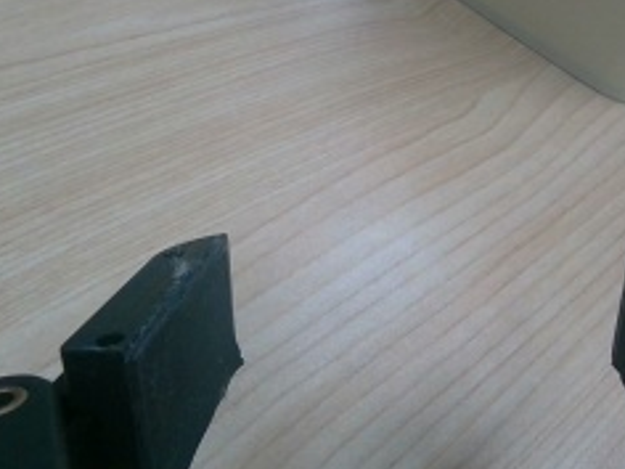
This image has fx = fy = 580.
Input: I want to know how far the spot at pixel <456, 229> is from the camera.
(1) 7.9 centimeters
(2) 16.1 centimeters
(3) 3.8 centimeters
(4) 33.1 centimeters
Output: (2)
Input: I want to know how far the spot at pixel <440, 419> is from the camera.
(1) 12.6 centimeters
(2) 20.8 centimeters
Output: (1)
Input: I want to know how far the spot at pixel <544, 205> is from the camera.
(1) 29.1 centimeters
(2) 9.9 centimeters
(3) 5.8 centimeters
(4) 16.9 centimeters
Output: (4)
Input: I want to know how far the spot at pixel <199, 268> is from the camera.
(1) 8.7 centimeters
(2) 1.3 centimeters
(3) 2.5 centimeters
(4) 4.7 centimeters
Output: (1)
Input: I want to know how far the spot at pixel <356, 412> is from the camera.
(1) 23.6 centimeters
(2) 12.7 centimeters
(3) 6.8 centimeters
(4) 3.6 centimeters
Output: (2)
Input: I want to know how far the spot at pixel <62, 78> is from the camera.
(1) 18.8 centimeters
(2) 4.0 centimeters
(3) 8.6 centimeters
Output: (1)
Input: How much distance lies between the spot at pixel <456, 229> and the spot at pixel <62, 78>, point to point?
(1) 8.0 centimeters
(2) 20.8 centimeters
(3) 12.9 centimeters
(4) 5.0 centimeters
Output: (3)
